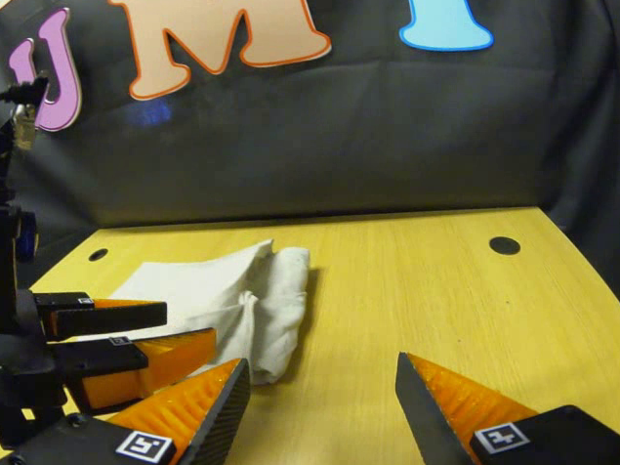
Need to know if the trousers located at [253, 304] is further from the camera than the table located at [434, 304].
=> No
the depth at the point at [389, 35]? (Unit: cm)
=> Approx. 40.8 cm
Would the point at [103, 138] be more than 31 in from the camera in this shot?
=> No
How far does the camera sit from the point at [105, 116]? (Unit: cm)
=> Approx. 50.5 cm
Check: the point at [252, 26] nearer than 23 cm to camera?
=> No
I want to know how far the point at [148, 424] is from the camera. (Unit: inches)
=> Approx. 3.2 in
